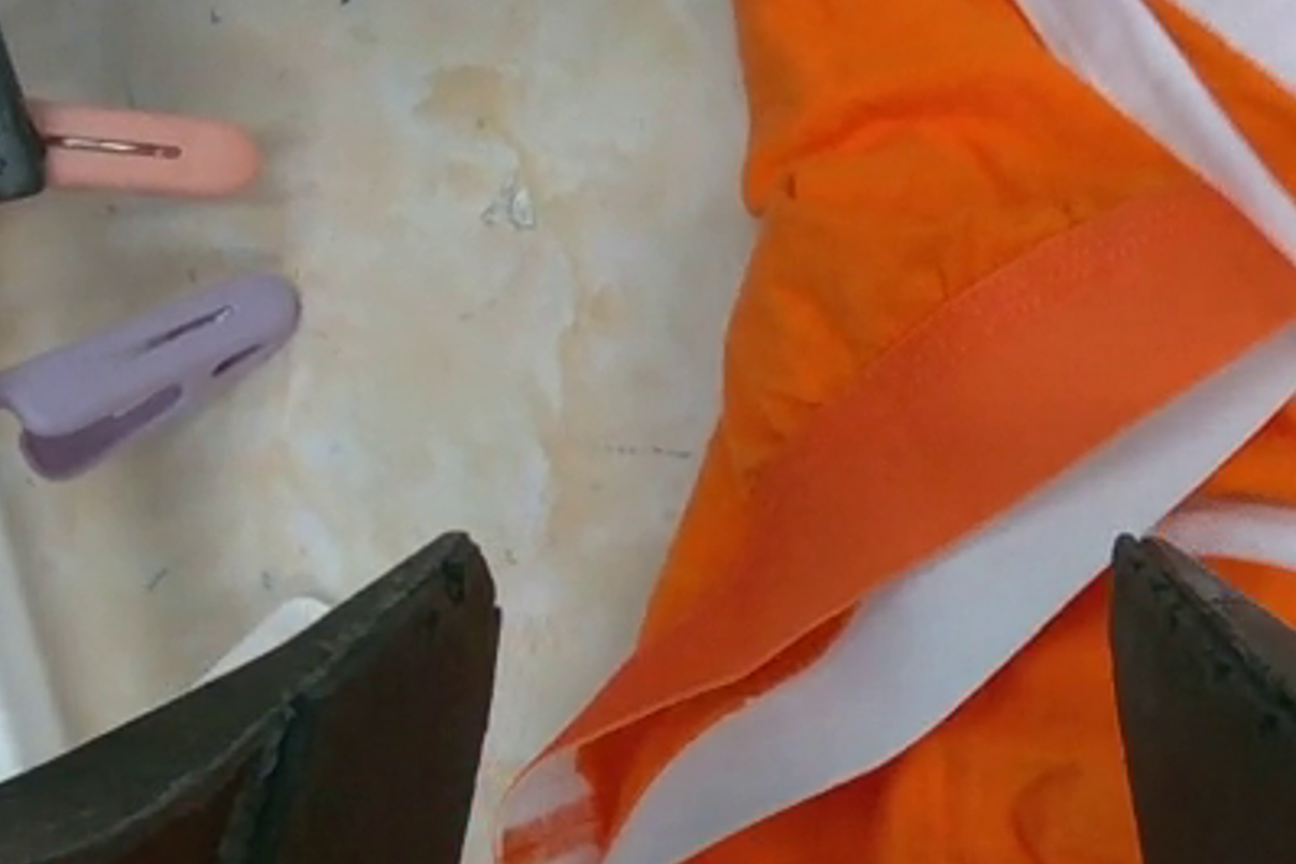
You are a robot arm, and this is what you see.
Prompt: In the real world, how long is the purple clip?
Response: 5.8 cm

